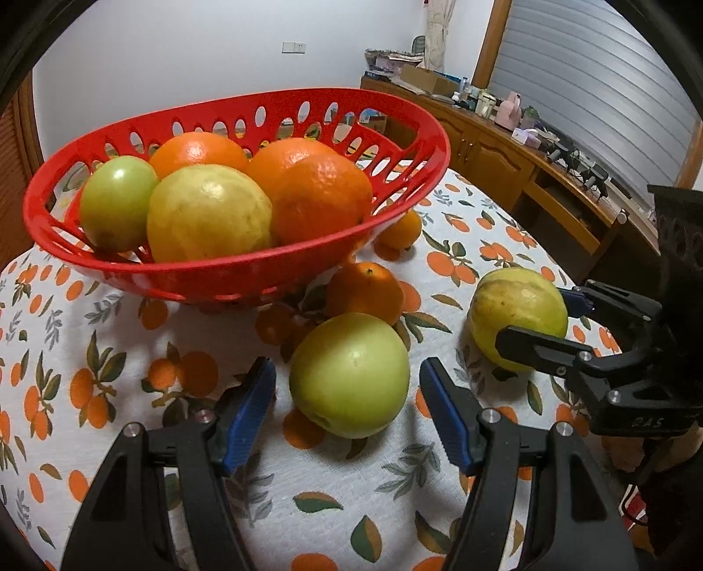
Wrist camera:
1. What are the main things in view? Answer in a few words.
Fruit, a basket, a patterned tablecloth, grippers and a sideboard
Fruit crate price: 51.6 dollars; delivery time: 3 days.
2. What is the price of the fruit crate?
The fruit crate costs 51.6 dollars.
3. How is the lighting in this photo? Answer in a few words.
Fairly bright indoor light
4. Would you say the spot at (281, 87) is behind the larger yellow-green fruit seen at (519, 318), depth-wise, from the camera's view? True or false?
True
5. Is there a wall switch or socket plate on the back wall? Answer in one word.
Yes
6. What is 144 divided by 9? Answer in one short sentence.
144 divided by 9 is 16.
